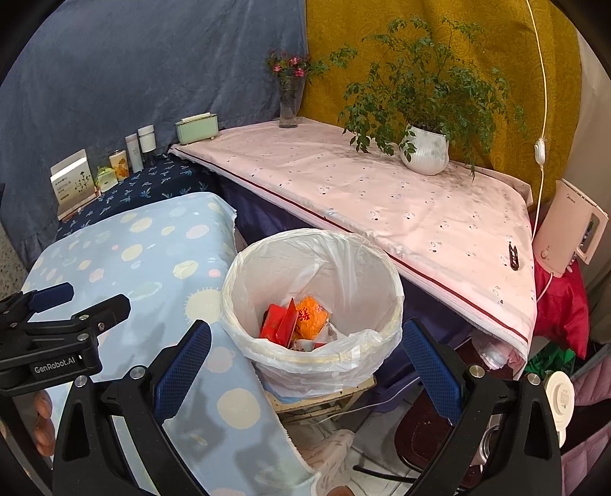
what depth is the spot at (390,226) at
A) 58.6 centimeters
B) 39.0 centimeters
B)
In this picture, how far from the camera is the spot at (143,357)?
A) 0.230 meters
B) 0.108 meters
A)
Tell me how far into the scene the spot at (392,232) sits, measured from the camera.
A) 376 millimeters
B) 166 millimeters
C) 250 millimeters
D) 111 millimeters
A)
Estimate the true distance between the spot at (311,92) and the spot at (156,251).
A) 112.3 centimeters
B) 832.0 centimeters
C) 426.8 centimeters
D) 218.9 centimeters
A)
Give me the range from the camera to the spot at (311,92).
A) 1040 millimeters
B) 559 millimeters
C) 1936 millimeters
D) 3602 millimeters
A)
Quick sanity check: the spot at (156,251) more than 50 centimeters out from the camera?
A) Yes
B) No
B)
